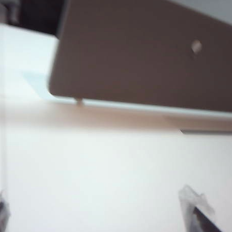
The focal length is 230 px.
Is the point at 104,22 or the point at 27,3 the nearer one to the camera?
the point at 104,22

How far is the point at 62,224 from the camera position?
341mm

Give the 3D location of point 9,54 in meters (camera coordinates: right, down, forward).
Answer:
(-0.382, -0.221, 0.832)

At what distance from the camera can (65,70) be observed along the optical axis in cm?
58.9

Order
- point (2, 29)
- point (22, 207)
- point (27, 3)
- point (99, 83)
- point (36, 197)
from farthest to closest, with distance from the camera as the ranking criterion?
1. point (27, 3)
2. point (2, 29)
3. point (99, 83)
4. point (36, 197)
5. point (22, 207)

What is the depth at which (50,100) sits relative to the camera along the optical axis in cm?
64.1

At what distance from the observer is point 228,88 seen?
0.889 m

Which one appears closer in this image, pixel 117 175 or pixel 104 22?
pixel 117 175

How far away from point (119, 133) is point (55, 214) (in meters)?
0.301

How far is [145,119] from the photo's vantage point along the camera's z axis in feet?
2.424

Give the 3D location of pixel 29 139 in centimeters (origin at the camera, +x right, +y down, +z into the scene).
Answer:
(-17.8, 4.9, 47.8)

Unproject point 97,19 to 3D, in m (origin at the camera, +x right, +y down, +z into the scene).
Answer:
(-0.042, -0.226, 0.546)

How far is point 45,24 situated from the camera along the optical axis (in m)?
2.615

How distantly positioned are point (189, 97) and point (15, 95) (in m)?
0.575

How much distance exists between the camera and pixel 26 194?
36.6 centimetres

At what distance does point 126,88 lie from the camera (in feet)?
2.295

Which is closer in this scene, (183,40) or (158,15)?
(158,15)

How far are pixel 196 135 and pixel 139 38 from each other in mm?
363

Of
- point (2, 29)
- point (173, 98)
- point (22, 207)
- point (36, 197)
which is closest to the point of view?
point (22, 207)

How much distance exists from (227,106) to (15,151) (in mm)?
834

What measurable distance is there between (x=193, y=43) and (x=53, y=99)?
44.6cm

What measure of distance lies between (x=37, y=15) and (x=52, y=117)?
237.7cm

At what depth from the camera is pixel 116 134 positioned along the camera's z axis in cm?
60.7
